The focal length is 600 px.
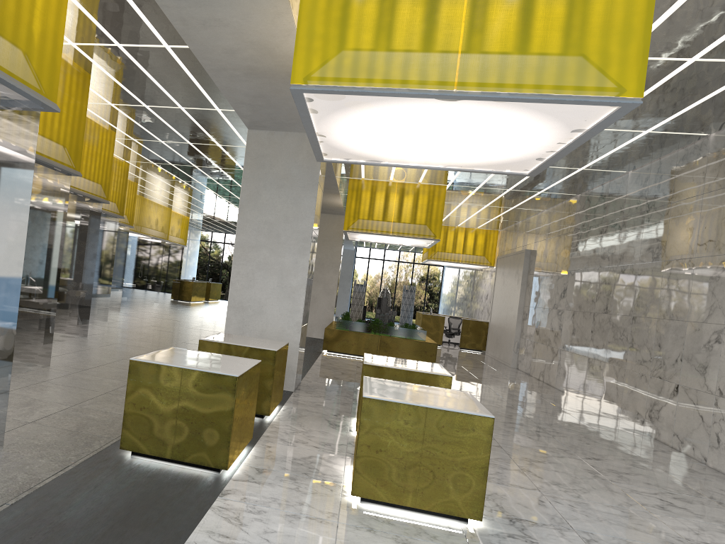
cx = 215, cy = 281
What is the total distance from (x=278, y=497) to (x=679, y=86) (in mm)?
8772

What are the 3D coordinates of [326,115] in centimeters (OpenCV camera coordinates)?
(125, -186, 678)

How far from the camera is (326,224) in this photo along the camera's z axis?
26014mm

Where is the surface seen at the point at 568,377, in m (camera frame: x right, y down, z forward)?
(10.11, 2.75, 17.31)

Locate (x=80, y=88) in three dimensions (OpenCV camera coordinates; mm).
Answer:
(-2621, -3756, 11765)

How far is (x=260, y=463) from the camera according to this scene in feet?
24.2

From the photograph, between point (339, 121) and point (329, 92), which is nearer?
point (329, 92)

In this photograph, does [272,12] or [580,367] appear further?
[580,367]

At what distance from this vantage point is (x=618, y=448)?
1076 cm

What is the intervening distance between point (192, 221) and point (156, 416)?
3837 centimetres

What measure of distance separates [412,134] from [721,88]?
587 centimetres

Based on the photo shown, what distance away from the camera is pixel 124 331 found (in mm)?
19706

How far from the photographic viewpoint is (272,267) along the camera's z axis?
12.7m

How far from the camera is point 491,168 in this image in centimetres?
841

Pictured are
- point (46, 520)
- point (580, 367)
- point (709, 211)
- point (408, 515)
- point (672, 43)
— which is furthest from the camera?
point (580, 367)

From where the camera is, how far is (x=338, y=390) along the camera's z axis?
1331 centimetres

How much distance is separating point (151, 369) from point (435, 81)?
4.18 metres

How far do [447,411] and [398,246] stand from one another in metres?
41.4

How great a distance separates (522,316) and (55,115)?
19.4 metres

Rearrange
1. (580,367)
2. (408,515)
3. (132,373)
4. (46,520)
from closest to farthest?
1. (46,520)
2. (408,515)
3. (132,373)
4. (580,367)

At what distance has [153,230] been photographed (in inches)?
1361

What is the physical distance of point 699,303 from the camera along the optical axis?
11.0 m

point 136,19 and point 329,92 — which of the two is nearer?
point 329,92
